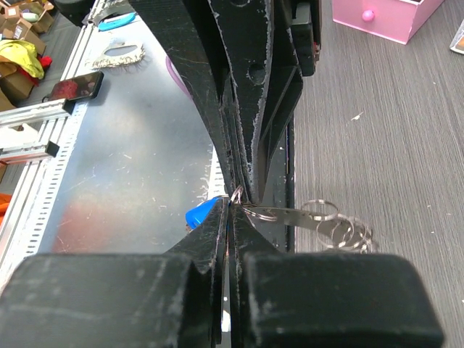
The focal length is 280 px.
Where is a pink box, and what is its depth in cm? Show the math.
Pixel: (392, 19)
Edges: (336, 22), (424, 22)
Size in pixels = 424 - 336 = 88 px
Real size ≈ 14.7 cm
Distance from the camera = focal length * real size / size in pixels = 280 * 14.7 / 88 = 46.8 cm
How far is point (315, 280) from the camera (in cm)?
3.3
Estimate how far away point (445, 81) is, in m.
0.432
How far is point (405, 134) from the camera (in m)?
0.417
